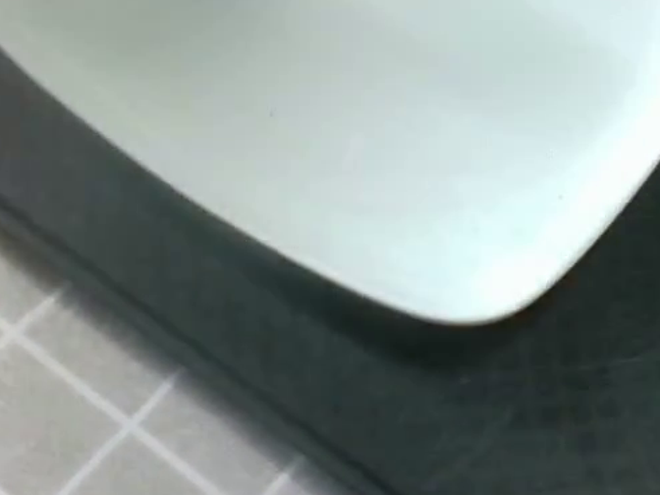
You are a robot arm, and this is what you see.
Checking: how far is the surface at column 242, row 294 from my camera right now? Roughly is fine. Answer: 409 millimeters.
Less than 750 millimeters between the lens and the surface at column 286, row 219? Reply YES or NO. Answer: YES.
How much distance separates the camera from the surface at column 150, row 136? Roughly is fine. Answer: 429 millimeters.
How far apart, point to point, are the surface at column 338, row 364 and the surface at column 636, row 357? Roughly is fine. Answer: 99 millimeters.
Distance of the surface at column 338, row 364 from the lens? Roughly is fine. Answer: 398 millimeters.
